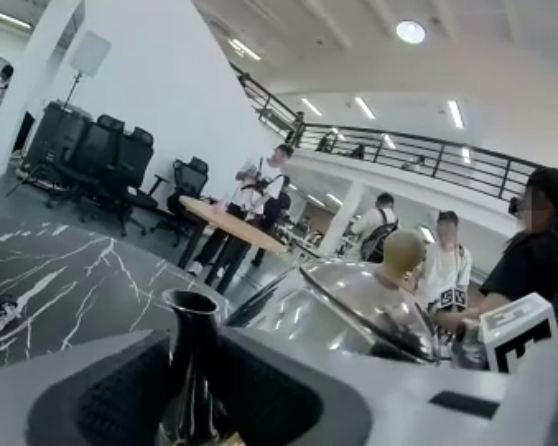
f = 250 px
### Which object has the greater depth, the point at 160,170 or the point at 120,92? Use a full sentence.
Out of the point at 160,170 and the point at 120,92, the one further from the camera is the point at 160,170.

### Which object has the greater depth, the point at 116,0 or the point at 45,198? Use a full sentence.
Out of the point at 116,0 and the point at 45,198, the one further from the camera is the point at 116,0.

### Which object has the greater depth, the point at 120,193 or the point at 140,63? Use a full sentence.
Out of the point at 120,193 and the point at 140,63, the one further from the camera is the point at 140,63.

### What's the z-distance of the point at 157,135 from the camera? Tell me briefly.
The point at 157,135 sits 3.30 metres from the camera.

### How distant is the point at 157,135 from the point at 116,0? Use a full sentence.
Measured point to point, the point at 116,0 and the point at 157,135 are 2.17 metres apart.

